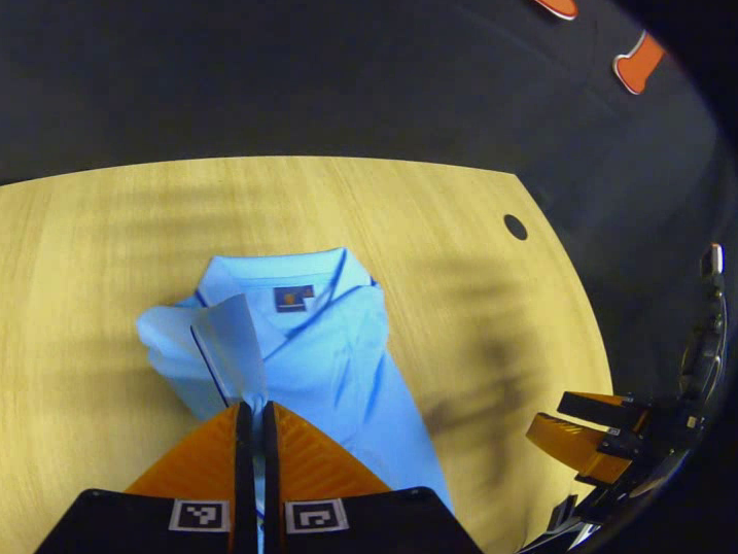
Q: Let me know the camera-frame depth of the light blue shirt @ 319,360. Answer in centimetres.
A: 29.1
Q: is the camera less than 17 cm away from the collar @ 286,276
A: no
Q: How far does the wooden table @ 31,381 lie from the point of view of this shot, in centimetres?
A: 16.7
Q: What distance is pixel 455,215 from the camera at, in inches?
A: 19.2
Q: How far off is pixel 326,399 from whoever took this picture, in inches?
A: 11.0
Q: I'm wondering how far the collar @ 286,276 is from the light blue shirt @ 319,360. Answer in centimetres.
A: 10.3
